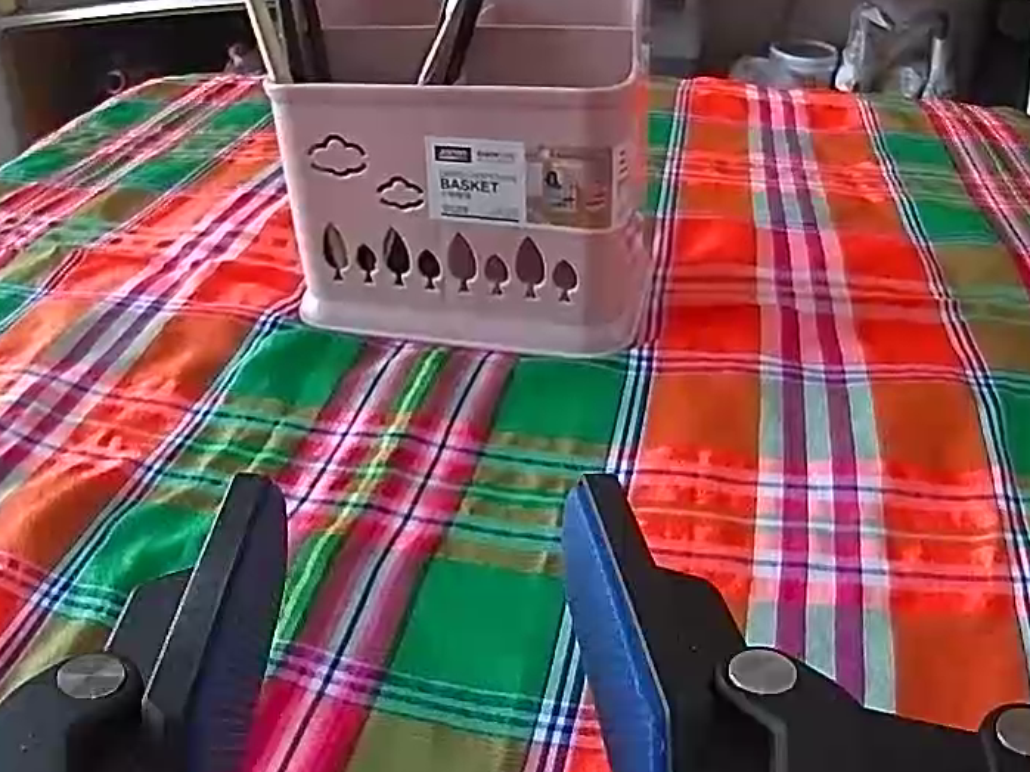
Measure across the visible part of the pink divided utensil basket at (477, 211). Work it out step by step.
Real size: about 14.4 cm
Edge pixels: (282, 157), (643, 159)
Apparent size = sqrt((643 - 282)^2 + (159 - 157)^2) = 361 px
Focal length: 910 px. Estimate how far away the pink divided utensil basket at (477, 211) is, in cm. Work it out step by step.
Distance = focal length * real size / apparent size = 910 * 14.4 / 361 = 36.3 cm
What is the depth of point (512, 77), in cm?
36.4
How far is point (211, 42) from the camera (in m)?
1.564
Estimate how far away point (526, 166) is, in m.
0.332
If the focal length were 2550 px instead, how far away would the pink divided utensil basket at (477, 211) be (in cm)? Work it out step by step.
Distance = focal length * real size / apparent size = 2550 * 14.4 / 361 = 101.7 cm
